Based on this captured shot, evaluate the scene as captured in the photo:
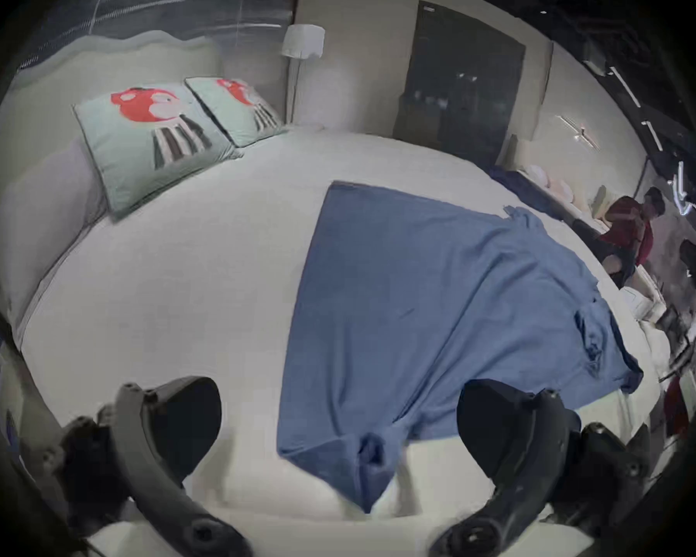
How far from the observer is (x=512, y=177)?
2.935 ft

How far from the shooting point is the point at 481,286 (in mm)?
249

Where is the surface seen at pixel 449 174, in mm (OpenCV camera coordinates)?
(352, -359, 661)

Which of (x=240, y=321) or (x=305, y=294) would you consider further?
(x=305, y=294)

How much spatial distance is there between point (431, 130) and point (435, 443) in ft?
6.599

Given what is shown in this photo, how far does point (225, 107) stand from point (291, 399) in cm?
92.9

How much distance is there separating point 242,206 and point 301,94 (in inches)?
101.87

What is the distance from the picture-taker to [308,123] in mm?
2169

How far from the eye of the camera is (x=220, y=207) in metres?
0.316

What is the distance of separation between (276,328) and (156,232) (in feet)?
0.896

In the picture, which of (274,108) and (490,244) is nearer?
(490,244)

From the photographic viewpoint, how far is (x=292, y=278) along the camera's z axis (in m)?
0.226

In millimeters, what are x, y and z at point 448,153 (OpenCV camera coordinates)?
(1302, -1612, 2374)

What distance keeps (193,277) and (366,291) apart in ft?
0.633

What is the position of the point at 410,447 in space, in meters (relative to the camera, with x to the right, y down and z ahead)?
(0.047, 0.125, 0.128)

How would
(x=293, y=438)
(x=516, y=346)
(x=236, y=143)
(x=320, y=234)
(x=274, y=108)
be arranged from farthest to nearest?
(x=274, y=108) > (x=236, y=143) > (x=320, y=234) > (x=516, y=346) > (x=293, y=438)

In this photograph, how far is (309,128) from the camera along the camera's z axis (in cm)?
96.2

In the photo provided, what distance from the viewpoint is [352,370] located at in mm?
166

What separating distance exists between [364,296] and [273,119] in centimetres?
99.1

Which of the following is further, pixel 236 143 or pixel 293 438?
pixel 236 143

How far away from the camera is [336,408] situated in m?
0.143

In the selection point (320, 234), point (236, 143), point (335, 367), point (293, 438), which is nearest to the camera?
point (293, 438)

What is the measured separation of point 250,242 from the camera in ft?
0.855
